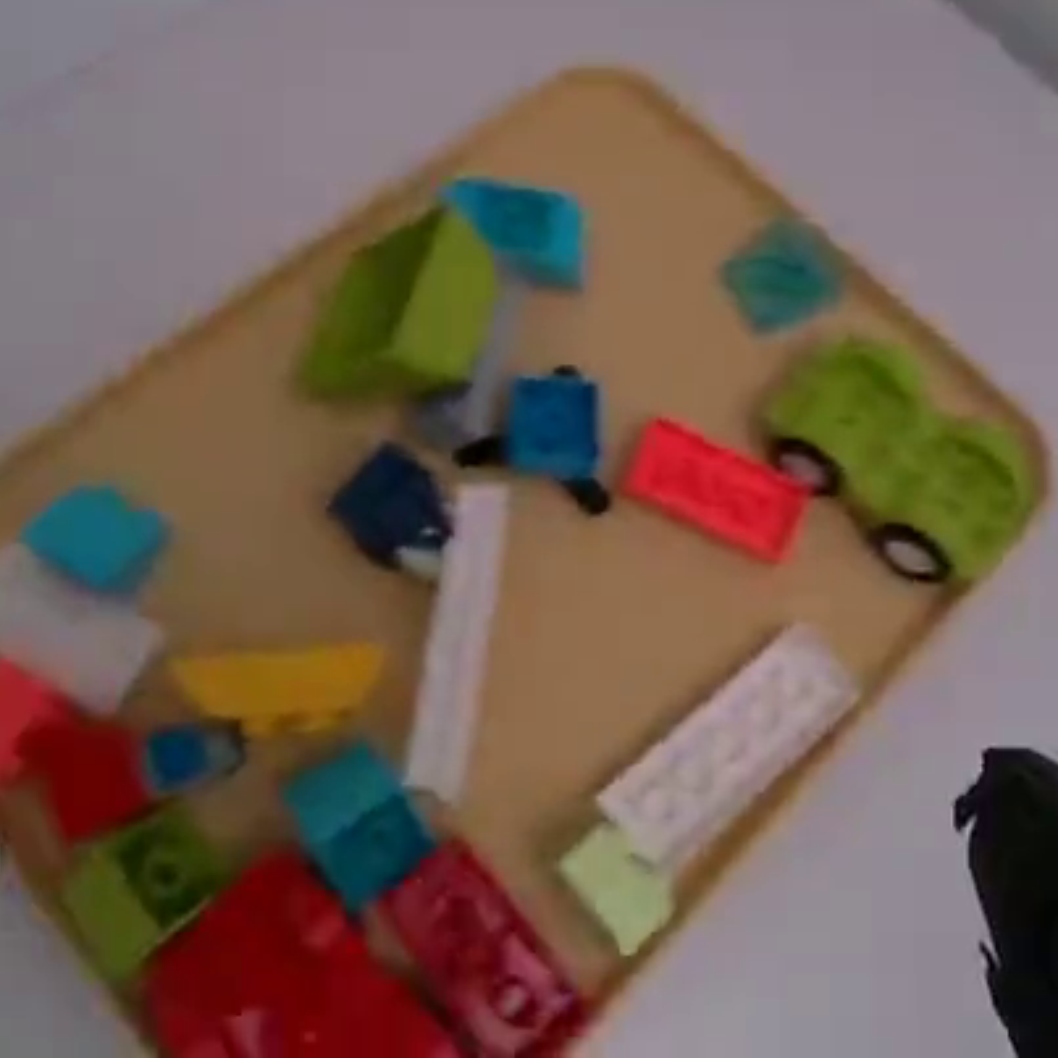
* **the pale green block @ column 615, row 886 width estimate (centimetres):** 2
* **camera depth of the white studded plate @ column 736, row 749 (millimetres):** 340
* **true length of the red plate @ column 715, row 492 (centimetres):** 7
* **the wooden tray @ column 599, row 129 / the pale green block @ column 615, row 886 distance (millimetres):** 306
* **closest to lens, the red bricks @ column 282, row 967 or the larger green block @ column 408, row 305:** red bricks
